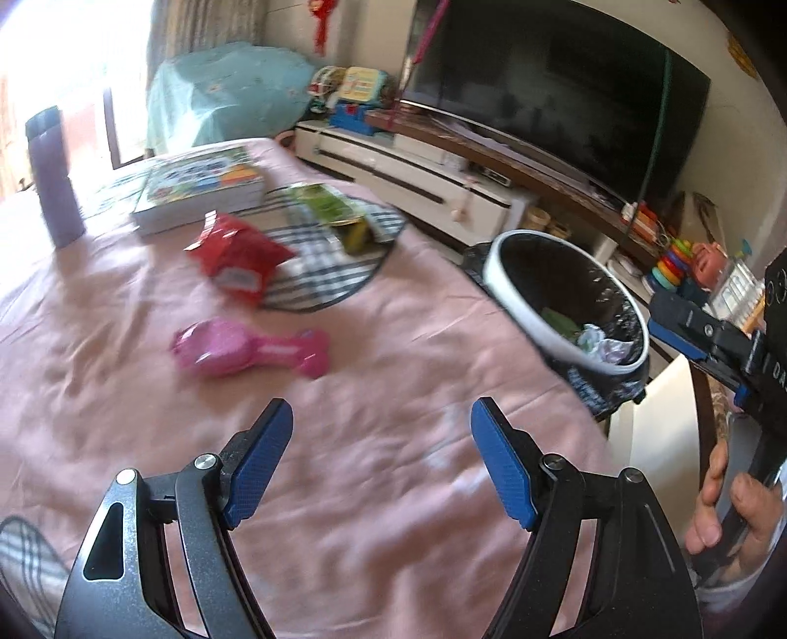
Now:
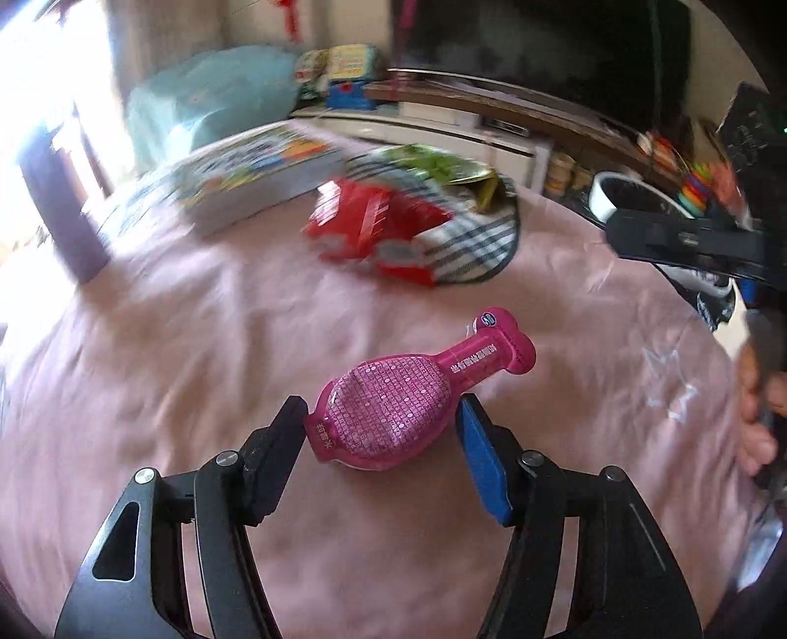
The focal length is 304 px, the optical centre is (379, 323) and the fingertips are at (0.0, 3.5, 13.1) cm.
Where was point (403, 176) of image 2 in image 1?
[305, 211]
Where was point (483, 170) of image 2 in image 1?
[357, 215]
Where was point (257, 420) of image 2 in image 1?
[122, 370]
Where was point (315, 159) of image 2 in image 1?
[239, 187]
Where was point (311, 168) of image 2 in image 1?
[231, 195]
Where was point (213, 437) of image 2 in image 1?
[95, 375]
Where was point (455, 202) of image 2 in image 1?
[333, 241]
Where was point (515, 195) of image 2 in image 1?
[391, 241]
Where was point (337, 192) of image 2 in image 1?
[212, 225]
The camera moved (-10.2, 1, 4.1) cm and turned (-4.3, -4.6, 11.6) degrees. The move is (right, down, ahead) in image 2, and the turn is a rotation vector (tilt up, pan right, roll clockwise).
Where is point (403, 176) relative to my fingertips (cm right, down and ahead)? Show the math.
Same point in image 1: (305, 211)
Lens distortion: too large to triangulate
Estimated depth ≈ 25.8 cm
Right of the camera ≈ 2.2 cm
Down from the camera ≈ -13.6 cm
From the fingertips = (right, down, depth) − fingertips = (2.2, -13.6, 25.8) − (0.0, 3.5, 13.1) = (2.2, -17.1, 12.7) cm
If I closed now, would that point be between the fingertips? no
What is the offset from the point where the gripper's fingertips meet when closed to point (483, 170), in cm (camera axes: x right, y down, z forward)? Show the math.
Same point in image 1: (357, 215)
Lens distortion: too large to triangulate
Estimated depth ≈ 20.7 cm
Right of the camera ≈ 8.1 cm
Down from the camera ≈ -12.0 cm
From the fingertips = (right, down, depth) − fingertips = (8.1, -12.0, 20.7) − (0.0, 3.5, 13.1) = (8.1, -15.5, 7.6) cm
If I closed now, would that point be between the fingertips? no
